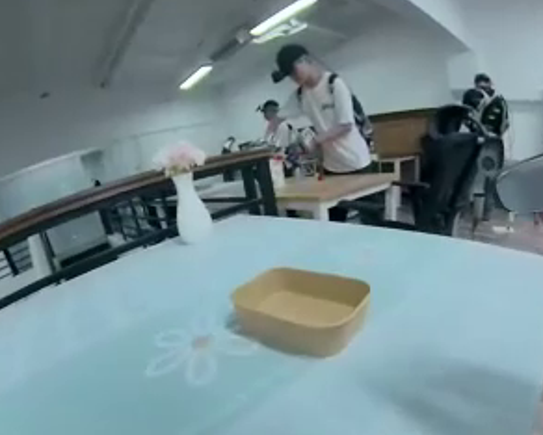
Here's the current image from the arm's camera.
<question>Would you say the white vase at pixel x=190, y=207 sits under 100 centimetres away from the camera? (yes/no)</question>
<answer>yes</answer>
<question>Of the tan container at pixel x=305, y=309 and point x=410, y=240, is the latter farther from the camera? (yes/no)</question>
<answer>yes</answer>
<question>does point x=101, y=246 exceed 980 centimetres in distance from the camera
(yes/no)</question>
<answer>no</answer>
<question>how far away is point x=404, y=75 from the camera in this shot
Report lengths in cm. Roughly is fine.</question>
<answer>397 centimetres</answer>
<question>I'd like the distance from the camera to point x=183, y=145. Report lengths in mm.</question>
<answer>747 millimetres</answer>
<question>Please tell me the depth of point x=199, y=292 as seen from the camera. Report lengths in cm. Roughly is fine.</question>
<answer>47 centimetres</answer>
